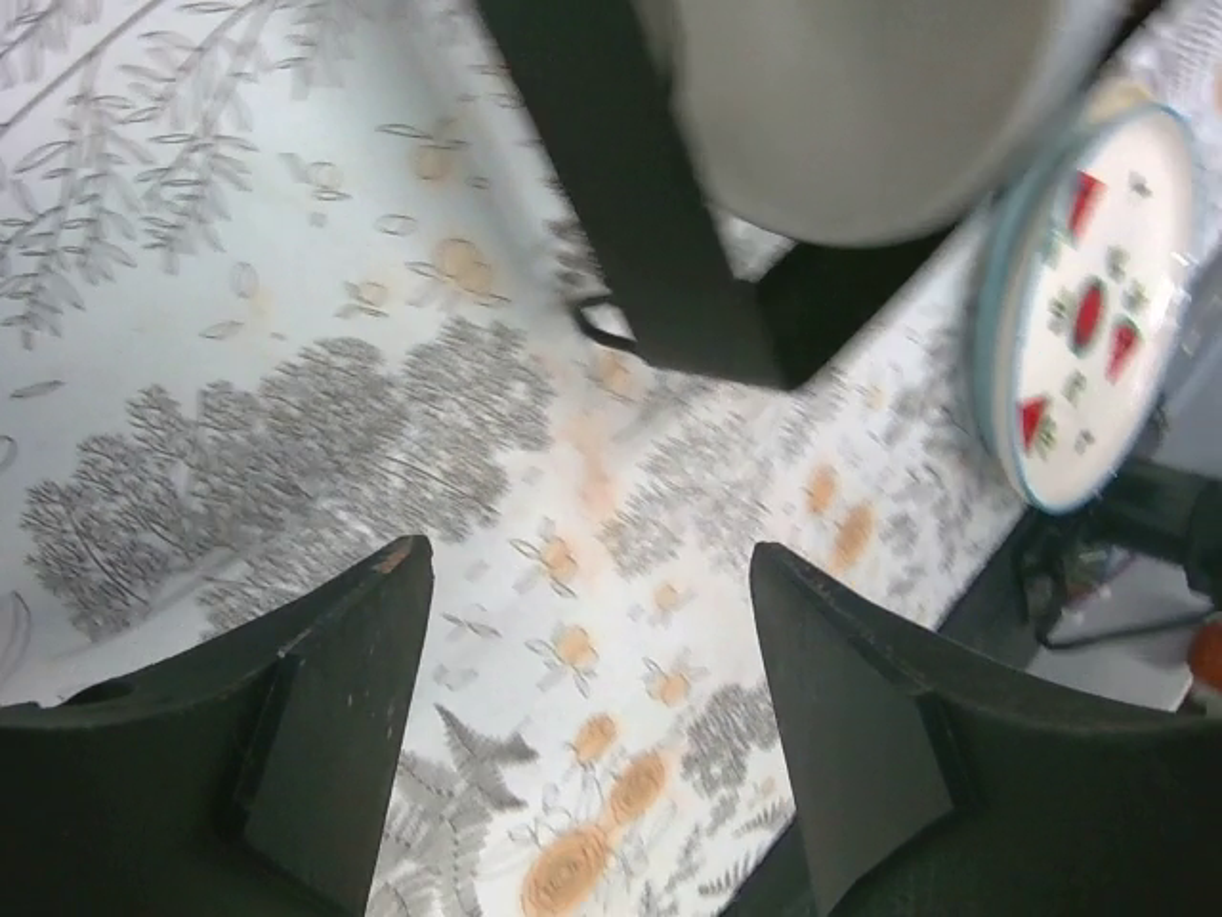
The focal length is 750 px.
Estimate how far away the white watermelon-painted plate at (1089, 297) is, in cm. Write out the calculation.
Actual size: about 19.3 cm
Edge pixels: (1043, 508), (1117, 117)
Apparent size = sqrt((1117 - 1043)^2 + (508 - 117)^2) = 398 px
Depth = focal length * actual size / apparent size = 750 * 19.3 / 398 = 36.4 cm
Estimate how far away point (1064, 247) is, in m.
0.365
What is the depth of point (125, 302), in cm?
15.5
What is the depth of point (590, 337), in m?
0.224
